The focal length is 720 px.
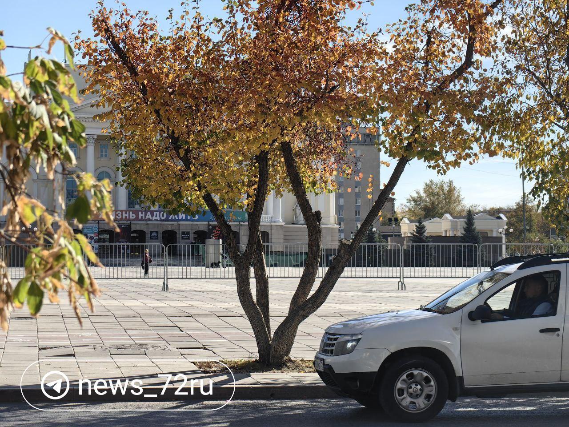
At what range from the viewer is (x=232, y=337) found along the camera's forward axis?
13.0 meters

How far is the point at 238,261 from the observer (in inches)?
404

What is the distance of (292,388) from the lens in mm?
8688

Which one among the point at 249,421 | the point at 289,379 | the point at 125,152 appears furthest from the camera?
the point at 125,152

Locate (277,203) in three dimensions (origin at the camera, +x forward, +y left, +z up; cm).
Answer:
(7925, 76, 110)

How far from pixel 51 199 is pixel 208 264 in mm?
25145

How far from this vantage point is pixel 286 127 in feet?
31.1

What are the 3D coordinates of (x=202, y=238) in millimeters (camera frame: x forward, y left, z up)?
(75062, 8497, -2616)

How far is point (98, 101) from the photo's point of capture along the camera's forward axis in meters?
10.8

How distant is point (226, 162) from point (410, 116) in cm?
308

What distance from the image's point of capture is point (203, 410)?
25.8 feet

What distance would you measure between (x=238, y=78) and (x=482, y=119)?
3.28 meters

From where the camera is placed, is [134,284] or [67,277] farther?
[134,284]

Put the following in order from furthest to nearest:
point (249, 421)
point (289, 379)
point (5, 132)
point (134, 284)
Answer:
point (134, 284) → point (289, 379) → point (249, 421) → point (5, 132)

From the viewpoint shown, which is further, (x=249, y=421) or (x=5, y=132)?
(x=249, y=421)

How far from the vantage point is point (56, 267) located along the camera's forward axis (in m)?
2.88

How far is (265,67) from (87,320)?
313 inches

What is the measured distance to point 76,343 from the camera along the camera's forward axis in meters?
11.8

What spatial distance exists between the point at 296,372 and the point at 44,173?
59.4 metres

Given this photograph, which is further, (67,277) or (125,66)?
(125,66)

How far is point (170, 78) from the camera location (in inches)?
396

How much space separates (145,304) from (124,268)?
9978 mm

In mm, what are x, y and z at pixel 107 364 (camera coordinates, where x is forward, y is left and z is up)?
(9836, 2412, -2060)
